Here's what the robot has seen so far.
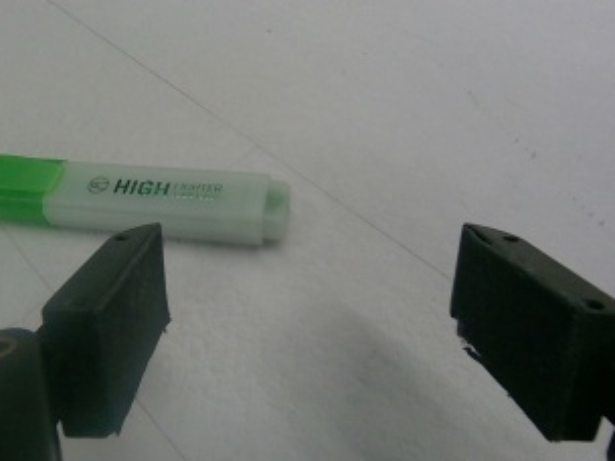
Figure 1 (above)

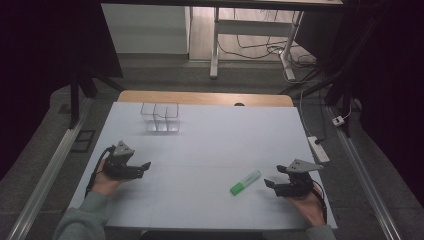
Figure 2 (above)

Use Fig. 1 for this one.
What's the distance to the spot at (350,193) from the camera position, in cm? 16.9 centimetres
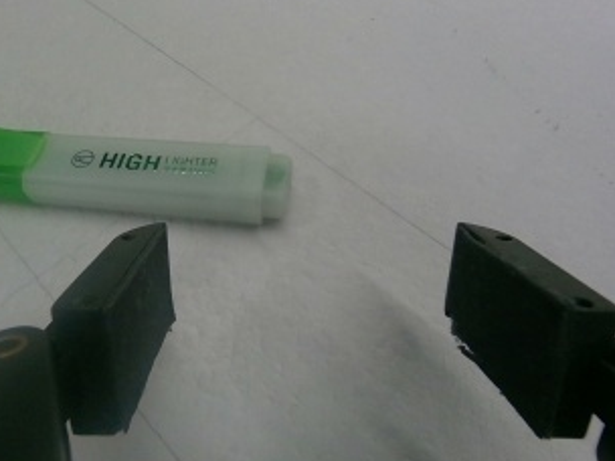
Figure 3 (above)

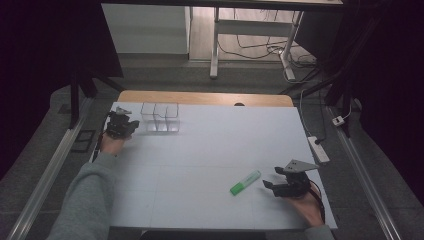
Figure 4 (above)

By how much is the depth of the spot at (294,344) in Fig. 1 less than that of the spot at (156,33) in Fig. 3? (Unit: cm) 5.9 centimetres
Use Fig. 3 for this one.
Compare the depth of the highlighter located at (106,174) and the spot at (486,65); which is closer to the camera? the highlighter located at (106,174)
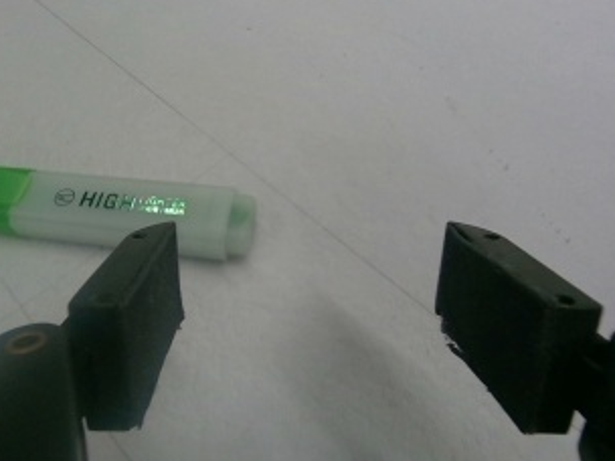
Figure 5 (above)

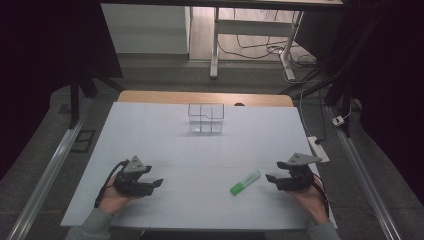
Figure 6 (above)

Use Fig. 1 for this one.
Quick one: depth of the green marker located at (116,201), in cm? 14.3 centimetres
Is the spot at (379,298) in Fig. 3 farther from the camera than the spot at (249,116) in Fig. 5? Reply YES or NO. NO
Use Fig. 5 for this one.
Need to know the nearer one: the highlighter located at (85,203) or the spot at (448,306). the spot at (448,306)
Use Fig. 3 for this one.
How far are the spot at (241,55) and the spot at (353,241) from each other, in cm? 10.1 centimetres
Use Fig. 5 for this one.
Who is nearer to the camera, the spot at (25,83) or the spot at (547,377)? the spot at (547,377)
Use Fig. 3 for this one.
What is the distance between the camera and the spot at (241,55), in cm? 18.6 centimetres
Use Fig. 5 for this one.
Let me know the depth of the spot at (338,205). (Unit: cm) 16.9 centimetres
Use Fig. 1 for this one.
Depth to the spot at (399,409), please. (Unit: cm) 12.6 centimetres
